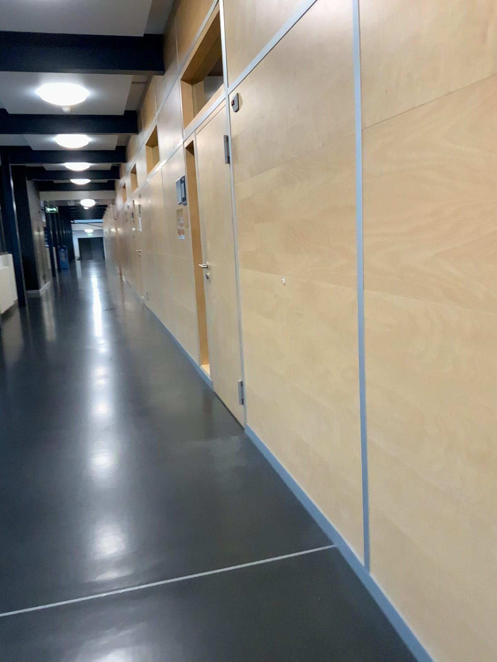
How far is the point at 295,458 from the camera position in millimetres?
2600

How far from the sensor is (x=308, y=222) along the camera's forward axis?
86.2 inches

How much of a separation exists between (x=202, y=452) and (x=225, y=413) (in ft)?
2.28

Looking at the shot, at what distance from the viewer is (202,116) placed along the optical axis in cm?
381

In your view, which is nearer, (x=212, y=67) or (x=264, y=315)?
(x=264, y=315)

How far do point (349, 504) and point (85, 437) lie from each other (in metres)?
2.05

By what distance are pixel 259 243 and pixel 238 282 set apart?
58cm

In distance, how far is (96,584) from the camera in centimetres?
206

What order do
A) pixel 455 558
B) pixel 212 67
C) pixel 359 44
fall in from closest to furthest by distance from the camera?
pixel 455 558 → pixel 359 44 → pixel 212 67

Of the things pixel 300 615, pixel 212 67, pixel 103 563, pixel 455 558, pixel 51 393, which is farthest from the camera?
pixel 51 393

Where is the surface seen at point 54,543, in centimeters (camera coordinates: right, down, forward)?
(-82, 93, 234)

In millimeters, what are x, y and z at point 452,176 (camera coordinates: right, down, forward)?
(479, -345, 1280)

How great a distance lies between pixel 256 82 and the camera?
2.65m

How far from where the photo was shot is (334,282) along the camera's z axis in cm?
201

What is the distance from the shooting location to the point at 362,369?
1.86m

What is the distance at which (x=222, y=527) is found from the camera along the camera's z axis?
2.41 metres

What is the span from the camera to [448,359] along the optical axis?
4.48 feet

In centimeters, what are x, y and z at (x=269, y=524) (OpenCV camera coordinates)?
(10, 88, 241)

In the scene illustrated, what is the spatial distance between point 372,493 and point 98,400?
2.87 m

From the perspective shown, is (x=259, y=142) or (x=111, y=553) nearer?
(x=111, y=553)

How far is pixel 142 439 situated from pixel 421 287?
2.45m

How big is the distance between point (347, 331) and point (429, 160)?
2.40 feet

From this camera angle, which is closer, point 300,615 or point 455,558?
point 455,558
